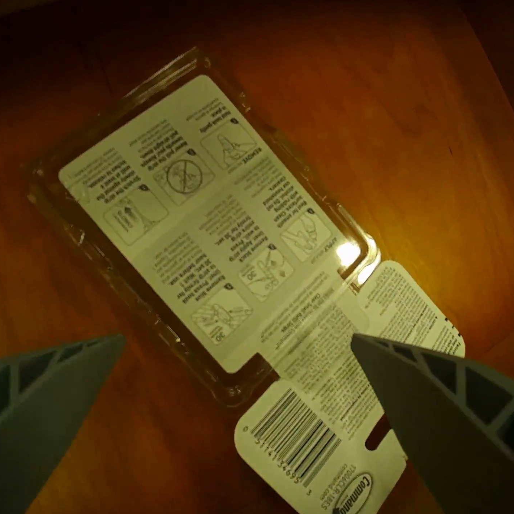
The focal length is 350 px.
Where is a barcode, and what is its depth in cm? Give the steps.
Position in the image: (301, 443)
Opposite edges: (268, 411), (323, 466)
Size in pixels = √((323 − 268)² + (466 − 411)²) = 78 px
True size ≈ 2.7 cm
Depth = focal length × true size ÷ size in pixels = 350 × 2.7 ÷ 78 = 12.1 cm
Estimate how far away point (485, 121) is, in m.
0.21
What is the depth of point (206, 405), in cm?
14.5
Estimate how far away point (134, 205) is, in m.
0.12
